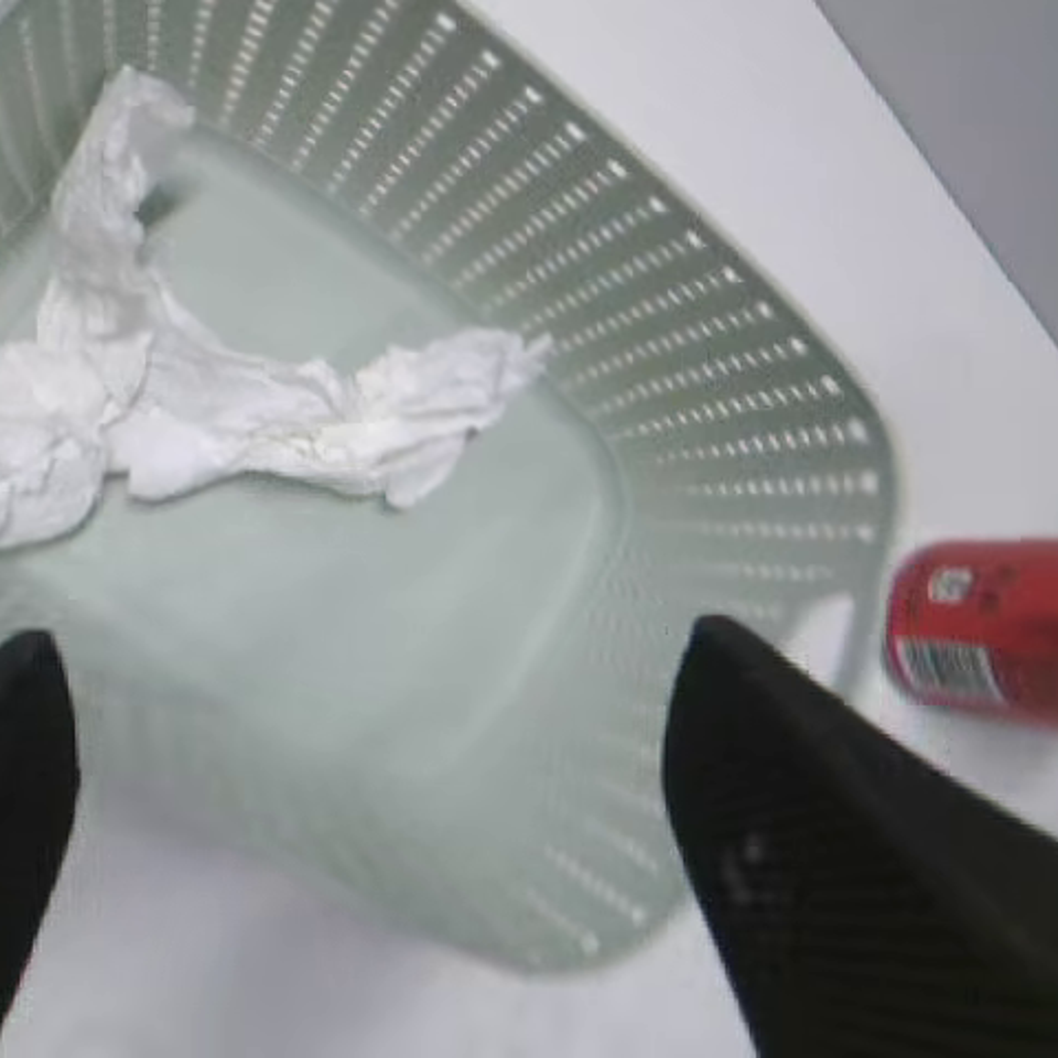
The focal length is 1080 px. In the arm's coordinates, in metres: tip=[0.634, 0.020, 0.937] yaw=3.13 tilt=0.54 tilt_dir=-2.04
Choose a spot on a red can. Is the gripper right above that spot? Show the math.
Red can: at (990, 618)
Going straight down, the gripper lands at: (214, 623)
Error right in the picture ≈ 0.200 m
Error up in the picture ≈ -0.002 m
Picture right, in the arm's axes = (cos(yaw), sin(yaw)) = (cos(3.13), sin(3.13)) = (-1.000, 0.012)
Picture up, in the arm's axes = (-sin(yaw), cos(yaw)) = (-0.012, -1.000)
Move = error right × picture right + error up × picture up = 0.200 × (-1.000, 0.012) + (-0.002) × (-0.012, -1.000) = (-0.200, 0.004) m
New position = tip + move = (0.634, 0.020) + (-0.200, 0.004) = (0.434, 0.024) m
Distance to move = √((-0.200)² + 0.004²) = 0.200 m
Lined up (within 0.02 m)? 0.200 ≥ 0.02, so no
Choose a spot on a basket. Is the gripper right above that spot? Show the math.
Basket: at (413, 704)
Going straight down, the gripper lands at: (214, 623)
Error right in the picture ≈ 0.051 m
Error up in the picture ≈ -0.022 m
Picture right, in the arm's axes = (cos(yaw), sin(yaw)) = (cos(3.13), sin(3.13)) = (-1.000, 0.012)
Picture up, in the arm's axes = (-sin(yaw), cos(yaw)) = (-0.012, -1.000)
Move = error right × picture right + error up × picture up = 0.051 × (-1.000, 0.012) + (-0.022) × (-0.012, -1.000) = (-0.051, 0.023) m
New position = tip + move = (0.634, 0.020) + (-0.051, 0.023) = (0.583, 0.043) m
Distance to move = √((-0.051)² + 0.023²) = 0.056 m
Lined up (within 0.02 m)? 0.056 ≥ 0.02, so no
